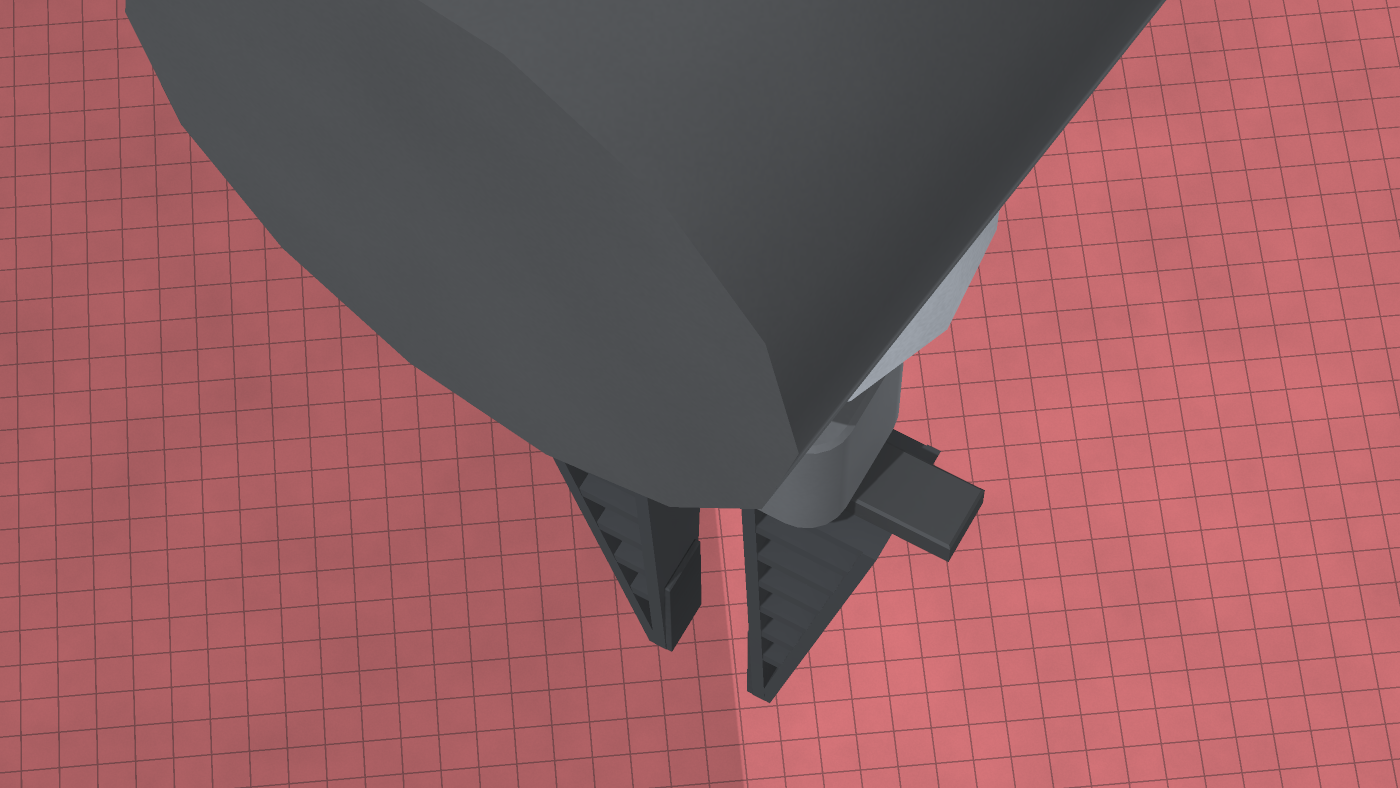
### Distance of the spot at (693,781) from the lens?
1.78 meters

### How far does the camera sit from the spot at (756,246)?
0.42 meters

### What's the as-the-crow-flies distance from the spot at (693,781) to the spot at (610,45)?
1.40 meters

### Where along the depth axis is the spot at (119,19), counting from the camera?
1.98 meters

